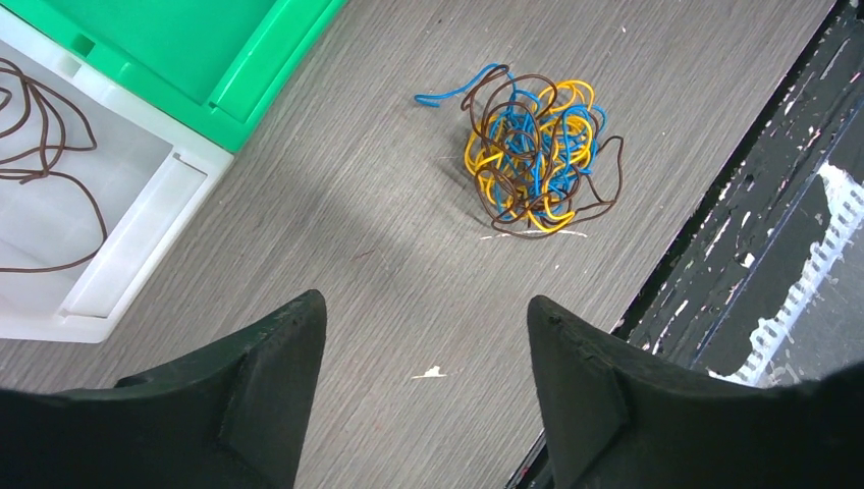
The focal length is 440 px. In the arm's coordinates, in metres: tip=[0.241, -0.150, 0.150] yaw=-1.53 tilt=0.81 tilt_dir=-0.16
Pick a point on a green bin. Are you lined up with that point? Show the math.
Green bin: pixel (265, 61)
Spot straight below the gripper: (385, 257)
Gap right in the image ≈ -0.063 m
Gap up in the image ≈ 0.105 m
Image right, in the arm's axes = (cos(yaw), sin(yaw)) = (cos(-1.53), sin(-1.53)) = (0.041, -0.999)
Image up, in the arm's axes = (-sin(yaw), cos(yaw)) = (0.999, 0.041)
Move = gap right × image right + gap up × image up = -0.063 × (0.041, -0.999) + 0.105 × (0.999, 0.041) = (0.102, 0.067) m
New position = tip + move = (0.241, -0.150) + (0.102, 0.067) = (0.343, -0.083) m
Length of the move = √(0.102² + 0.067²) = 0.122 m
Lined up (within 0.02 m)? 0.122 ≥ 0.02, so no
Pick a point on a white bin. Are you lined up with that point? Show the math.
White bin: pixel (143, 234)
Spot straight below the gripper: (385, 257)
Gap right in the image ≈ -0.124 m
Gap up in the image ≈ 0.019 m
Image right, in the arm's axes = (cos(yaw), sin(yaw)) = (cos(-1.53), sin(-1.53)) = (0.041, -0.999)
Image up, in the arm's axes = (-sin(yaw), cos(yaw)) = (0.999, 0.041)
Move = gap right × image right + gap up × image up = -0.124 × (0.041, -0.999) + 0.019 × (0.999, 0.041) = (0.014, 0.125) m
New position = tip + move = (0.241, -0.150) + (0.014, 0.125) = (0.255, -0.025) m
Length of the move = √(0.014² + 0.125²) = 0.126 m
Lined up (within 0.02 m)? 0.126 ≥ 0.02, so no
